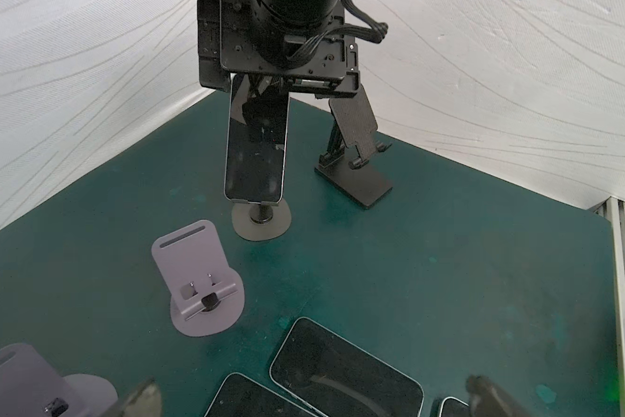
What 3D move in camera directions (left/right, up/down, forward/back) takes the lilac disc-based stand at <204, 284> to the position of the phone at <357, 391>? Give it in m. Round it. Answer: 0.15 m to the right, then 0.10 m down, then 0.00 m back
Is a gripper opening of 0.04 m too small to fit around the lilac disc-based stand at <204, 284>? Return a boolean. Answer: true
